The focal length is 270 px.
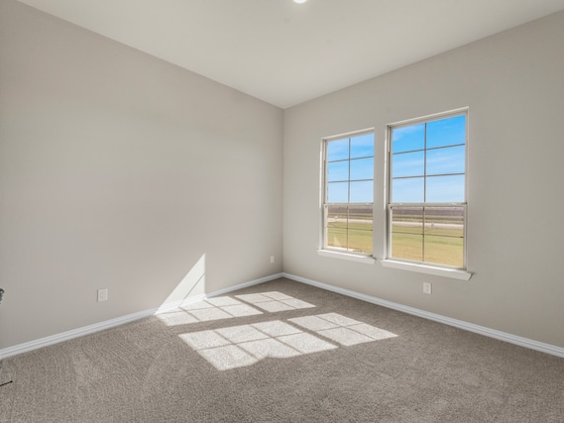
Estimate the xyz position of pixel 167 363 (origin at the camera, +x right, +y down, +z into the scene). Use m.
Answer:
(-0.94, 1.24, 2.18)

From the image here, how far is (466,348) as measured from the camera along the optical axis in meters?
2.44

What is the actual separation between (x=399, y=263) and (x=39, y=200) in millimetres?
3782

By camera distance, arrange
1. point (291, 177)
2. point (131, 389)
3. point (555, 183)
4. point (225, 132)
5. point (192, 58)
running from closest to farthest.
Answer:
point (131, 389) < point (555, 183) < point (192, 58) < point (225, 132) < point (291, 177)

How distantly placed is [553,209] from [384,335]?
6.26 feet

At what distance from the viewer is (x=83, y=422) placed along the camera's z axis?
5.24 feet

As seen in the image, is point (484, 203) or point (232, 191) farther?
point (232, 191)

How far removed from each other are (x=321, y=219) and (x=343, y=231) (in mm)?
395

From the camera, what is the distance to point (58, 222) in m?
2.46

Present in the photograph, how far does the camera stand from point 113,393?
6.02 ft

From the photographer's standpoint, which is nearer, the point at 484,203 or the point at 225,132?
the point at 484,203

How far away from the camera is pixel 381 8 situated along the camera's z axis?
2.30 meters

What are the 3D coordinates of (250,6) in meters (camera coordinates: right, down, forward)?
(-0.27, -1.78, 2.31)

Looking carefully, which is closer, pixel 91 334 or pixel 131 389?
pixel 131 389

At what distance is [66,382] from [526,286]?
392 cm

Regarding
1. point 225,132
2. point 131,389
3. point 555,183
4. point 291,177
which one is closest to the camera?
point 131,389

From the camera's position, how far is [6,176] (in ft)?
7.21

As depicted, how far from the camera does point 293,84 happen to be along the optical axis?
3.75 m

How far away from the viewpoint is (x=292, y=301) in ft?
11.8

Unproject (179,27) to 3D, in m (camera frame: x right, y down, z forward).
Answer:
(-0.99, -1.79, 2.59)

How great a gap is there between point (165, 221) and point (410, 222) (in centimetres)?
299

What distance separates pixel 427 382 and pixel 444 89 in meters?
2.89

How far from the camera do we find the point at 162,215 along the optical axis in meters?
3.16
